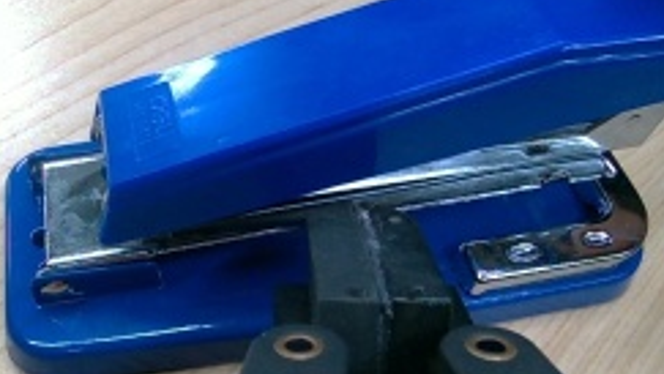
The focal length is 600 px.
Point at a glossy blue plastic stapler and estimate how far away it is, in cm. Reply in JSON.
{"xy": [444, 105], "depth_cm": 9.0}
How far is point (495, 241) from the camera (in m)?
0.119
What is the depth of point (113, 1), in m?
0.170
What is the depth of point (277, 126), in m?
0.090
